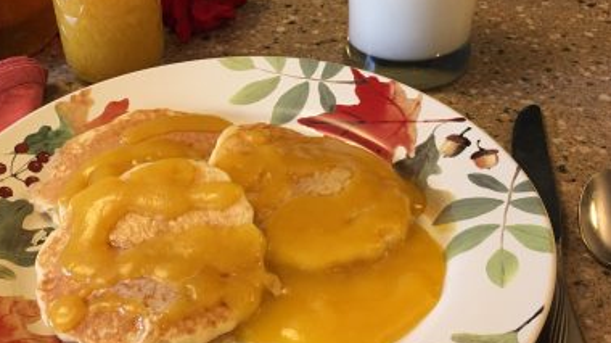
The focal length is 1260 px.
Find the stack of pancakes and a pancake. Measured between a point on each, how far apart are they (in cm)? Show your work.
Stack of pancakes: pixel (187, 226), depth ≈ 51.8 cm
Pancake: pixel (151, 261), depth ≈ 50.6 cm
Gap in the image plane ≈ 1.9 cm
Depth gap = 51.8 - 50.6 = 1.2 cm
Straight-line distance = sqrt(gap in the image plane^2 + depth gap^2) = sqrt(1.9^2 + 1.2^2) = 2.2 cm
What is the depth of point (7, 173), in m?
0.593
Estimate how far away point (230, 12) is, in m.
0.739
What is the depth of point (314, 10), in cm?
76.1
